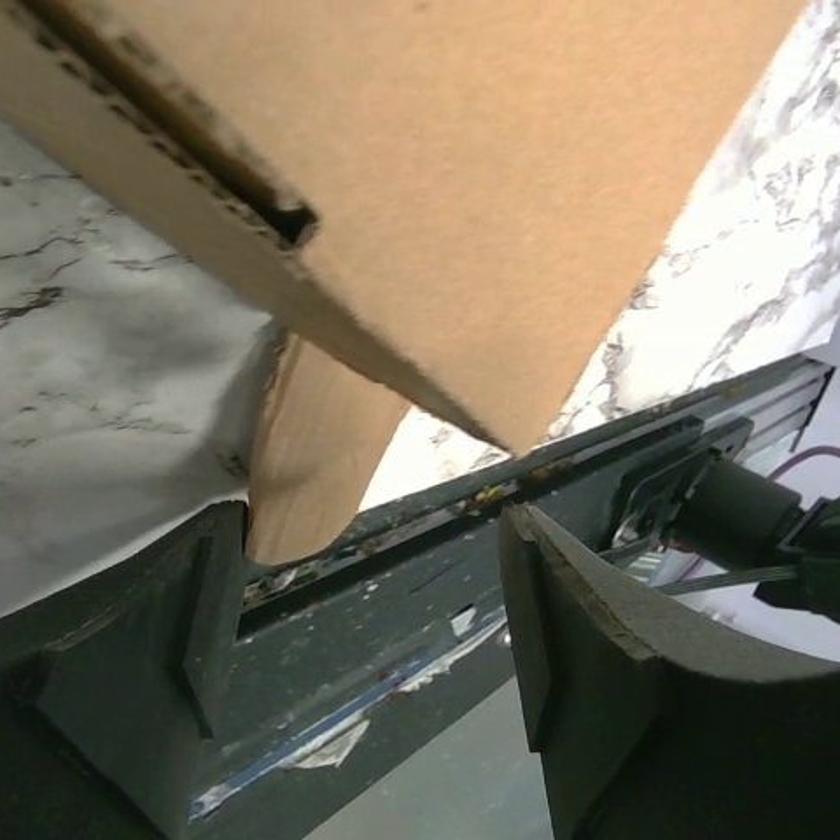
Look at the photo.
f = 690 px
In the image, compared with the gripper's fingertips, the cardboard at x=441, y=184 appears higher.
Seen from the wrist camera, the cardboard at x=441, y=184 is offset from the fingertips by 0.4 inches to the right.
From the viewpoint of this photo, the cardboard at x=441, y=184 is 2.7 inches away.
